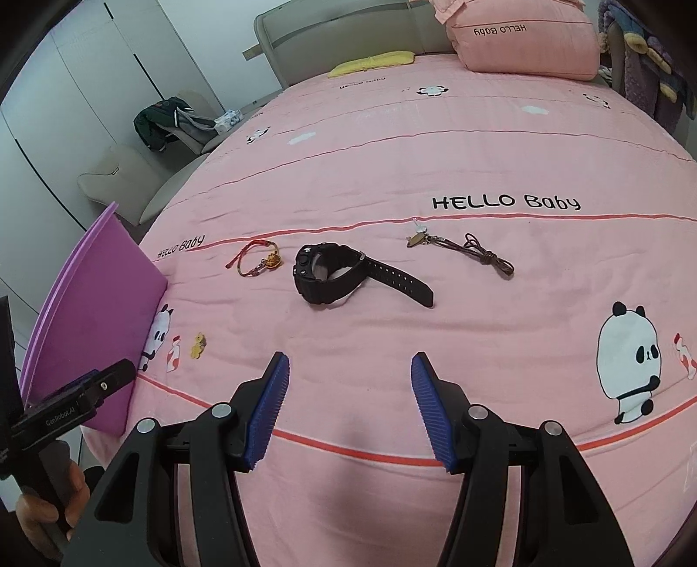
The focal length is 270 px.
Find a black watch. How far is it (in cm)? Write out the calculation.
Pixel: (316, 261)
Edges: (293, 272), (411, 276)
Apparent size = √((411 − 293)² + (276 − 272)²) = 118 px
Actual size ≈ 10.7 cm
Distance from the camera = focal length × actual size / apparent size = 270 × 10.7 / 118 = 24.5 cm
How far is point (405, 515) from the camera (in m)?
0.131
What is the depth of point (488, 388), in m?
0.166
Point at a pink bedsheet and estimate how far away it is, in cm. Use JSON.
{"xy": [359, 154], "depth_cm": 43.0}
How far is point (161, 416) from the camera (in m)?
0.246
